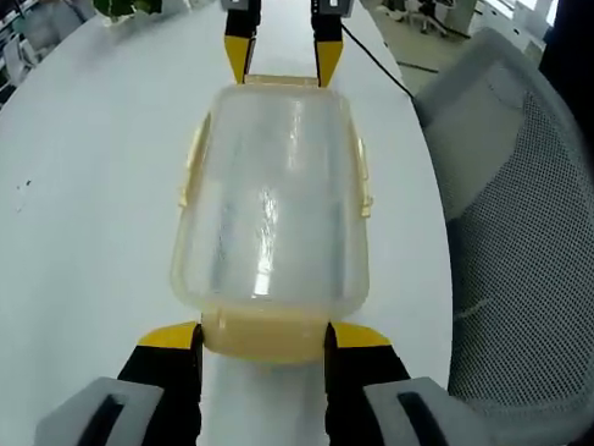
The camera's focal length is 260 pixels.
Is the surface at column 121, row 358 farther from the camera than the surface at column 126, row 23, or is it the other way around?
surface at column 126, row 23
Depth reading at the surface at column 218, row 131 (meters)? Digits only.
0.16
I wonder if the surface at column 251, row 265 is further away from the camera than the surface at column 433, row 276.
nope
how far between the surface at column 433, row 276 and the surface at column 84, row 64
In meters, please. Digits only.
0.82
